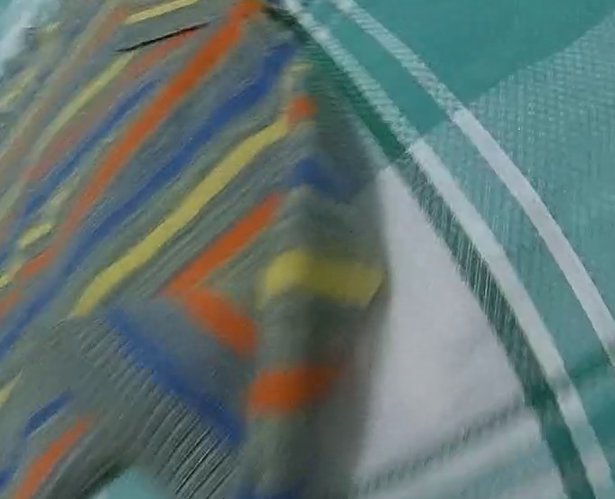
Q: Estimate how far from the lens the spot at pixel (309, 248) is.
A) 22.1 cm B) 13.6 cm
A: B)
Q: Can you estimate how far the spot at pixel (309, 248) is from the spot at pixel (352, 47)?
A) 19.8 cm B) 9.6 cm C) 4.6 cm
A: B)
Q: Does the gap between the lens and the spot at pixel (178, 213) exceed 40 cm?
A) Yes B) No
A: B)
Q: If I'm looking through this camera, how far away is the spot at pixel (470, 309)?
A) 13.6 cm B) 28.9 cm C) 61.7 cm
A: A)
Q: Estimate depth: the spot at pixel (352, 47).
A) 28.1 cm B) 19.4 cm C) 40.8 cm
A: B)
